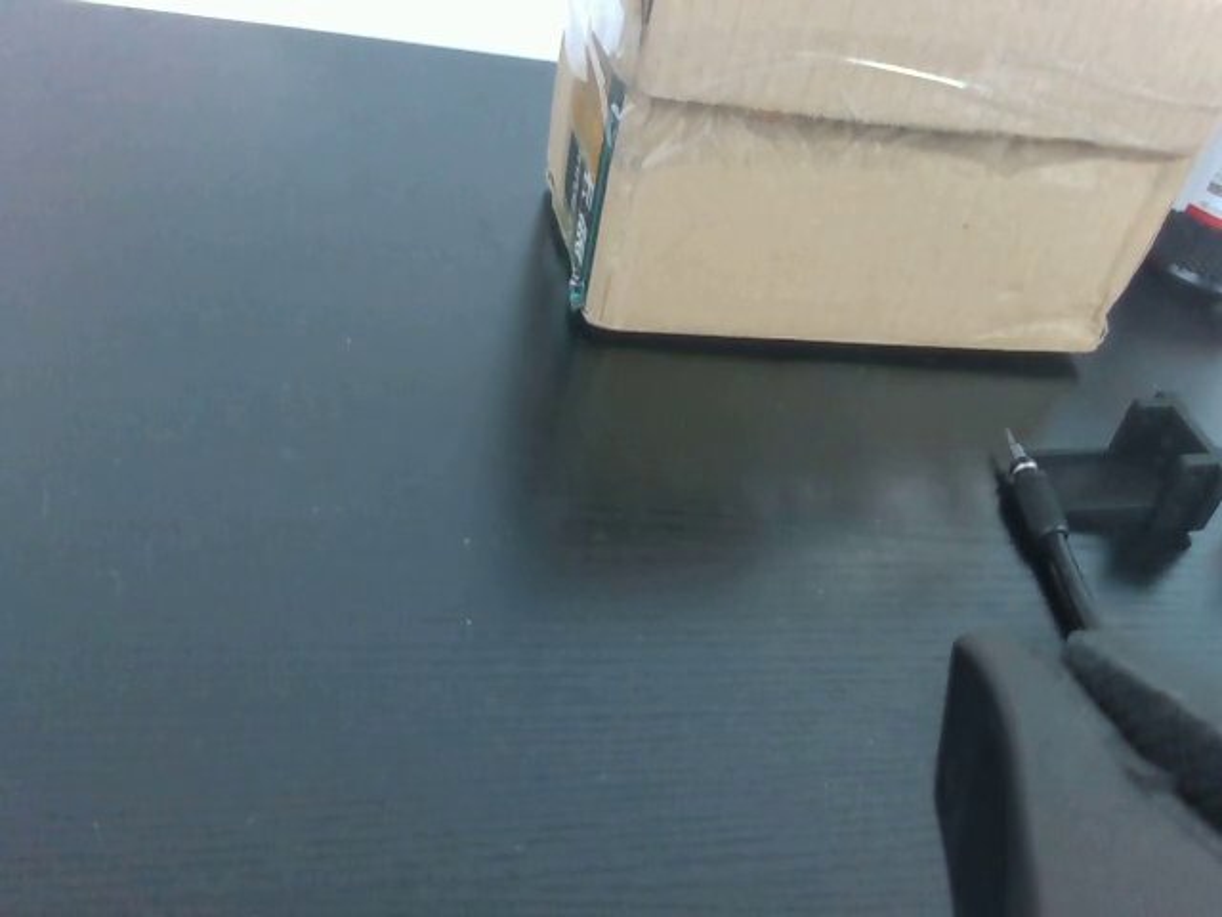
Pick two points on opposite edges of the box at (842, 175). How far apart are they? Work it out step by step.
True size ≈ 22.3 cm
Endpoints: (548, 175), (1184, 175)
Apparent size = 1184 - 548 = 636 px
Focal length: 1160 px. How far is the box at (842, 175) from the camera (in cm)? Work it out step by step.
Distance = focal length · true size / apparent size = 1160 · 22.3 / 636 = 40.7 cm
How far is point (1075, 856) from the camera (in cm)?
7.1
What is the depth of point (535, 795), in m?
0.258
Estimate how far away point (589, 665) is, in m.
0.289
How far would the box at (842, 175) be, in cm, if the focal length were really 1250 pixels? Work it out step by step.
Distance = focal length · true size / apparent size = 1250 · 22.3 / 636 = 43.8 cm
